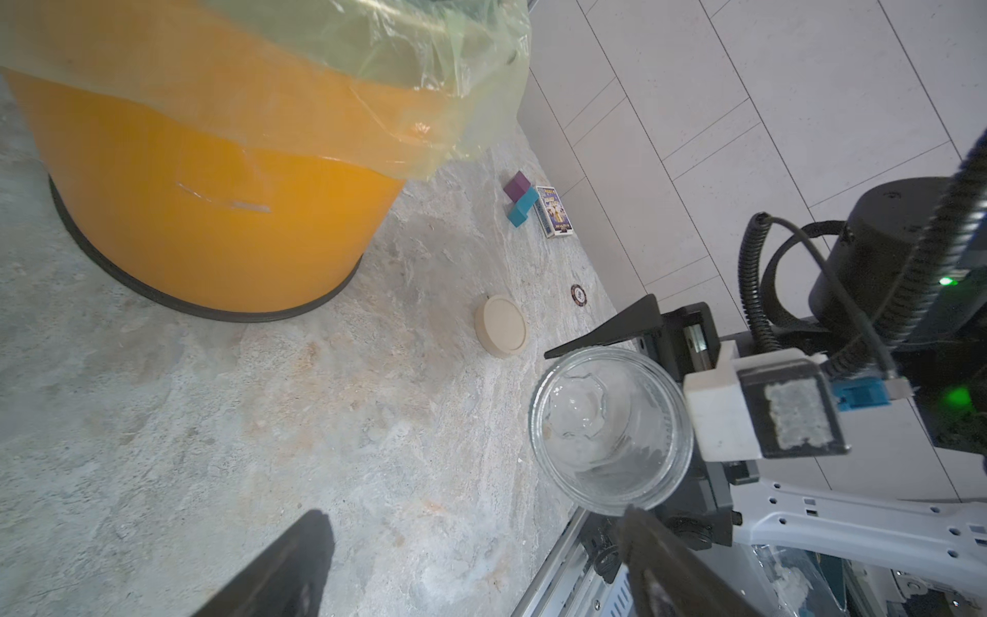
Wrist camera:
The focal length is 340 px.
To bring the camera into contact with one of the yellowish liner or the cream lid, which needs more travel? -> The cream lid
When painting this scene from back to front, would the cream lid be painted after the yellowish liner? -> No
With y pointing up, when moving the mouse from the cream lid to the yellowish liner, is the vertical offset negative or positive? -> Positive
